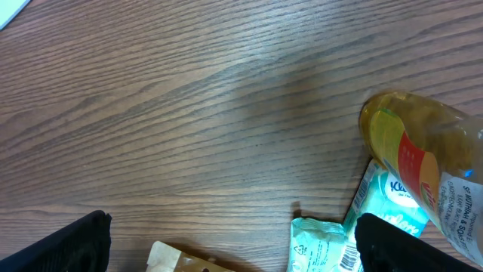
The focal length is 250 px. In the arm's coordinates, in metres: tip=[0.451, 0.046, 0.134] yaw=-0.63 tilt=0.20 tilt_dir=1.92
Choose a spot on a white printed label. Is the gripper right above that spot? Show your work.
White printed label: pixel (460, 204)
Spot straight below the gripper: (265, 127)
Error right in the picture ≈ 0.081 m
Error up in the picture ≈ 0.012 m, ignoring height (the point only appears below the landing spot because of the viewpoint)
Picture right, in the arm's axes = (cos(yaw), sin(yaw)) = (cos(-0.63), sin(-0.63)) = (0.808, -0.589)
Picture up, in the arm's axes = (-sin(yaw), cos(yaw)) = (0.589, 0.808)
Move = error right · picture right + error up · picture up = 0.081 · (0.808, -0.589) + 0.012 · (0.589, 0.808) = (0.073, -0.038) m
New position = tip + move = (0.451, 0.046) + (0.073, -0.038) = (0.524, 0.008) m
Length of the move = √(0.073² + (-0.038)²) = 0.082 m
Lined up (within 0.02 m)? 0.082 ≥ 0.02, so no
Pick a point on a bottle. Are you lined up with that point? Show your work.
Bottle: pixel (423, 137)
Spot straight below the gripper: (265, 127)
Error right in the picture ≈ 0.082 m
Error up in the picture ≈ 0.027 m, ignoring height (the point only appears below the landing spot because of the viewpoint)
Picture right, in the arm's axes = (cos(yaw), sin(yaw)) = (cos(-0.63), sin(-0.63)) = (0.808, -0.589)
Picture up, in the arm's axes = (-sin(yaw), cos(yaw)) = (0.589, 0.808)
Move = error right · picture right + error up · picture up = 0.082 · (0.808, -0.589) + 0.027 · (0.589, 0.808) = (0.082, -0.026) m
New position = tip + move = (0.451, 0.046) + (0.082, -0.026) = (0.533, 0.020) m
Length of the move = √(0.082² + (-0.026)²) = 0.086 m
Lined up (within 0.02 m)? 0.086 ≥ 0.02, so no
